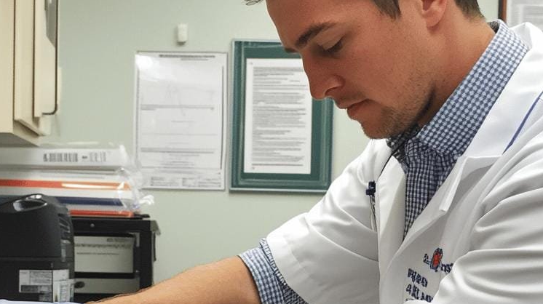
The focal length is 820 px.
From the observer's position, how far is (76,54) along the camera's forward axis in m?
2.90

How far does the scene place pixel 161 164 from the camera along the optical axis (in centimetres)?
291

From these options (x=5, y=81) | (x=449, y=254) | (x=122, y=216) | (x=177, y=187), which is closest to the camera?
(x=449, y=254)

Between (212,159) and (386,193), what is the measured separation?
170cm

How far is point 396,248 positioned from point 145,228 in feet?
3.95

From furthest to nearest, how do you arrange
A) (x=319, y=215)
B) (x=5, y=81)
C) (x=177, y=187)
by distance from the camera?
(x=177, y=187) → (x=5, y=81) → (x=319, y=215)

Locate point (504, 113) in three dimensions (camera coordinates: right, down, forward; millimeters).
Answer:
(290, -48, 1039)

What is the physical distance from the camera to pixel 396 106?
3.60ft

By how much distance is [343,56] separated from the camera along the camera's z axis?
3.54ft

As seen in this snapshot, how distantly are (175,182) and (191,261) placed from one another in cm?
29

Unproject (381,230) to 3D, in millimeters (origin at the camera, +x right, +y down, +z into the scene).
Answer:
(167, 121, 1252)

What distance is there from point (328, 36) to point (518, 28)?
0.32 m

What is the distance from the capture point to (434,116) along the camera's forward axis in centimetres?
110

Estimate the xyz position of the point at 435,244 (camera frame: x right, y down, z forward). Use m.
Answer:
(0.22, 0.12, 1.09)

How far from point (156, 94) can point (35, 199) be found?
3.72 ft

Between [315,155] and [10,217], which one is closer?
[10,217]

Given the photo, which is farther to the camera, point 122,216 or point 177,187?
point 177,187

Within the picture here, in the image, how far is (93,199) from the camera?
2.33m

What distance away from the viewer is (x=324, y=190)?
2.92 meters

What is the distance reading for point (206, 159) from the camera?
2.92m

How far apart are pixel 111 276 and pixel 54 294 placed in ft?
2.02

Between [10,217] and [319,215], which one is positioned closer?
[319,215]

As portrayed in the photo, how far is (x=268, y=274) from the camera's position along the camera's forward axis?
4.57 ft
